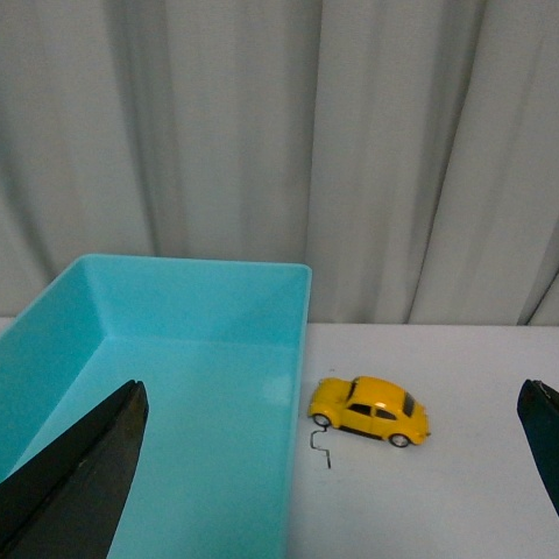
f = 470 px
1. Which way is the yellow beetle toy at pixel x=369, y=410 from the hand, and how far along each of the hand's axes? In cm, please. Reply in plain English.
6.5 centimetres to the right, 22.3 centimetres down and 21.5 centimetres forward, relative to the hand.
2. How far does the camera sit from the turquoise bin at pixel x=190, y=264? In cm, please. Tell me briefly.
Maybe 46.7 centimetres.
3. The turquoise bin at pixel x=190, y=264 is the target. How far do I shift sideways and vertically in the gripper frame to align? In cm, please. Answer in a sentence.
To line the gripper up with the turquoise bin at pixel x=190, y=264 in its own frame, it should move 10.2 centimetres to the left and 14.6 centimetres down.
